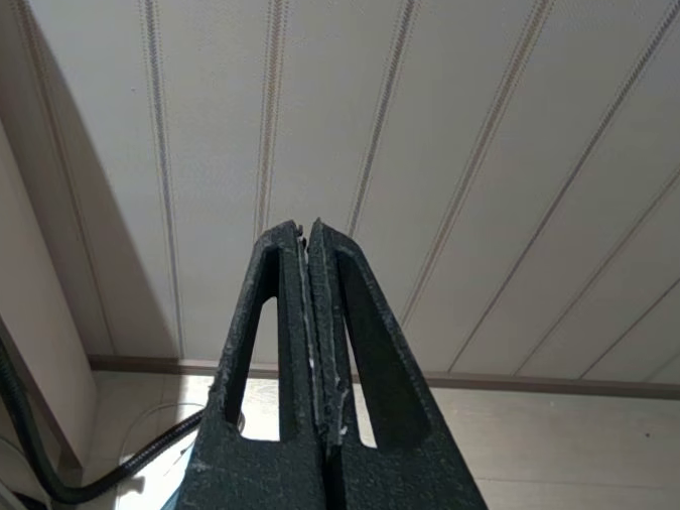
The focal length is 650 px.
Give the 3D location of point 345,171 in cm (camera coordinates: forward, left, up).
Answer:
(80.5, -0.2, 10.1)

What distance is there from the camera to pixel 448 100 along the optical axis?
0.718 metres

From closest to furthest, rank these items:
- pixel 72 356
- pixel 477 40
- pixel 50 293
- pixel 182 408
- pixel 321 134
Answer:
pixel 477 40 → pixel 321 134 → pixel 50 293 → pixel 72 356 → pixel 182 408

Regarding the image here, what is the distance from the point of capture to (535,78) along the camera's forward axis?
0.696 meters

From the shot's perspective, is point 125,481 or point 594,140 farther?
point 125,481

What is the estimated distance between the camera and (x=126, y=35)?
636 mm

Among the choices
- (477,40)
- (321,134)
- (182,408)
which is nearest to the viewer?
(477,40)

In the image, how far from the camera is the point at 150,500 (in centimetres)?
107.0

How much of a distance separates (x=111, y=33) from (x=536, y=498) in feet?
3.268

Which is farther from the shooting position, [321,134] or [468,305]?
[468,305]

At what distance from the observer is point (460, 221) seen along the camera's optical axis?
2.874ft

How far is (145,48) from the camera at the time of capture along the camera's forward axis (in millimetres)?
651

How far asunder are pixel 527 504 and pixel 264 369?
0.511 m

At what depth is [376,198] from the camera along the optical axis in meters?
0.842

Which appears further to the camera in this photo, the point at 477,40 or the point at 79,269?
the point at 79,269

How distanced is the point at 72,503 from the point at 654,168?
3.203 feet

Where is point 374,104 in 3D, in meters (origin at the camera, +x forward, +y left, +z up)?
(0.722, -0.033, 0.164)

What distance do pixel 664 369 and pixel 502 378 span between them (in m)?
0.270

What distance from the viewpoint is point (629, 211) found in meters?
0.863

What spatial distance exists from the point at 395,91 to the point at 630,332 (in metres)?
0.634

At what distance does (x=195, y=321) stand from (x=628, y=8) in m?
0.758

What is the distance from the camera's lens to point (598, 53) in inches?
26.55

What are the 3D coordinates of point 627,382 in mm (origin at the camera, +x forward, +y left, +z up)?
(1240, -509, -232)
